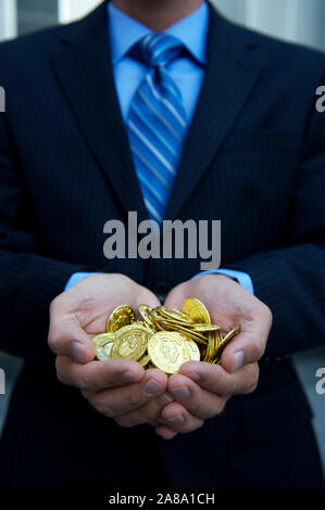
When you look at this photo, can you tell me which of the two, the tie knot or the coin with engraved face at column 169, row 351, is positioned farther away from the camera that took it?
tie knot
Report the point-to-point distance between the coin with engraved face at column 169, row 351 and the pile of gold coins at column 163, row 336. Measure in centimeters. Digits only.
2.0
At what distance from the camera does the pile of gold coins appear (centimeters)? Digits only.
80.6
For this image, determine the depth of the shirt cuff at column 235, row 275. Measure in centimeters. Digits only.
85.4
